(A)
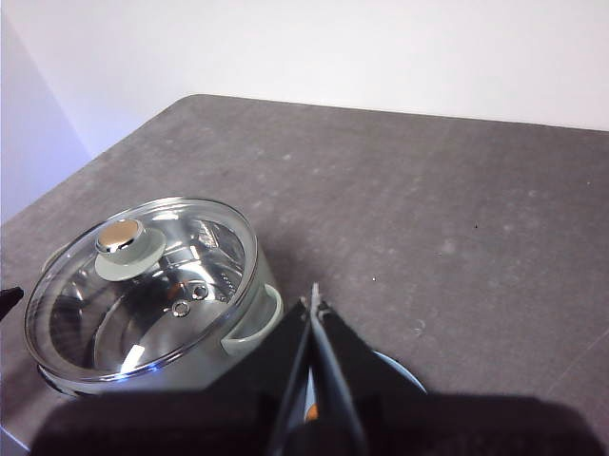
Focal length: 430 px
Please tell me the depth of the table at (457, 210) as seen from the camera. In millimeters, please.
618mm

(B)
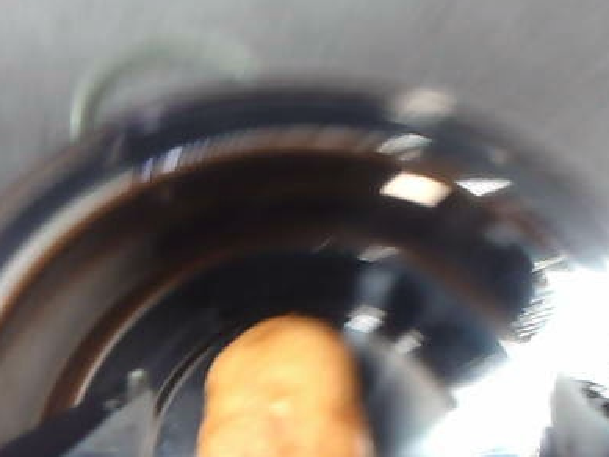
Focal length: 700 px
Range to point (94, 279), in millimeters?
244mm

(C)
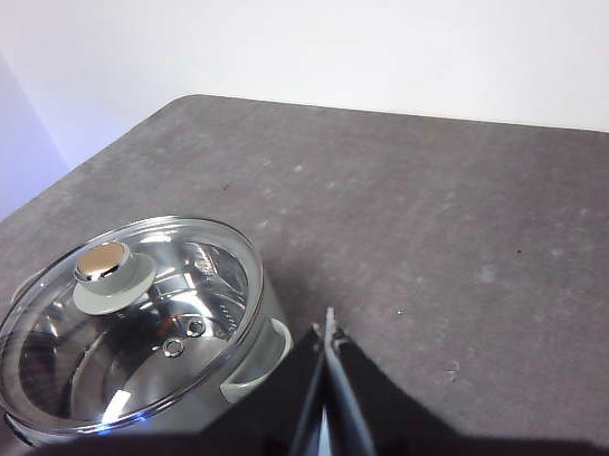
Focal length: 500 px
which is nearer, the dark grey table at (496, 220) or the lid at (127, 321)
The lid

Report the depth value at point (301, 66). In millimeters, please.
932mm

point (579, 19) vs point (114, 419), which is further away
Point (579, 19)

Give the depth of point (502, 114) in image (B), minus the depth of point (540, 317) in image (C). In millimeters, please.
-107mm

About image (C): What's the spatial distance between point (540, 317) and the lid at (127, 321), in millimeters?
427mm

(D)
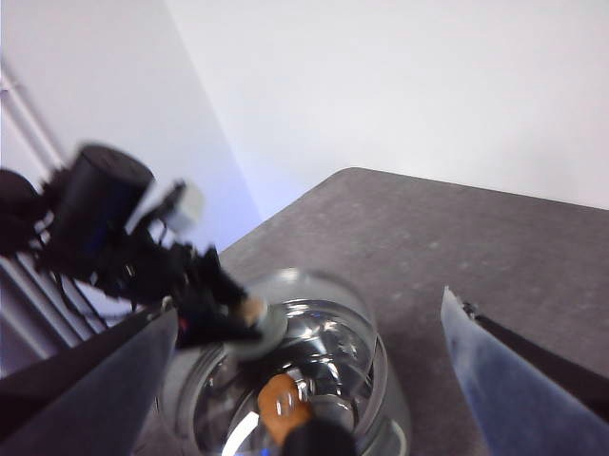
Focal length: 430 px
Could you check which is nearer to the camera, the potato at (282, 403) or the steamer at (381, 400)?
The steamer

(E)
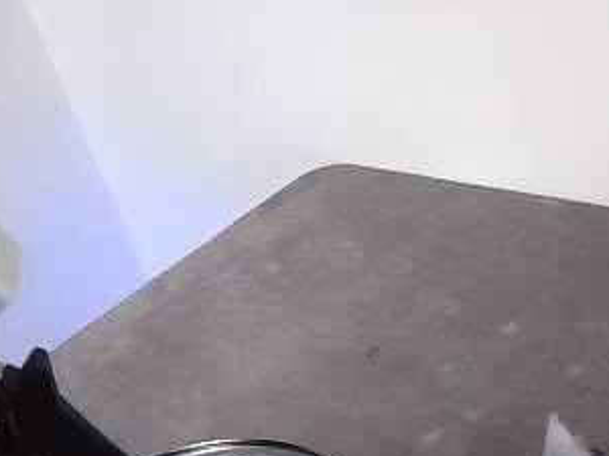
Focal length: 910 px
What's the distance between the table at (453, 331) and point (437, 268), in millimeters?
103mm

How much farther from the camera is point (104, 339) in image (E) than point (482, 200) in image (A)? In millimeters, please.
317mm

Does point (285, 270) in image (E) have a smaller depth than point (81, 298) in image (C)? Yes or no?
No

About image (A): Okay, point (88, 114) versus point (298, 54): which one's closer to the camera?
Point (298, 54)

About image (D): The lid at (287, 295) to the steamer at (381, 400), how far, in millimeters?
184mm

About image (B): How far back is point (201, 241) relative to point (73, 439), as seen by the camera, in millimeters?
165mm

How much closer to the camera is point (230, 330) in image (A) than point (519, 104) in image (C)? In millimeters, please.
379mm

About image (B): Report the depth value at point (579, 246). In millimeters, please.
215mm

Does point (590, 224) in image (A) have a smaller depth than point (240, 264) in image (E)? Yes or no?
Yes

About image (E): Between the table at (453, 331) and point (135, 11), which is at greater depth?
Point (135, 11)

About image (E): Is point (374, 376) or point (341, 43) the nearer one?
Point (374, 376)

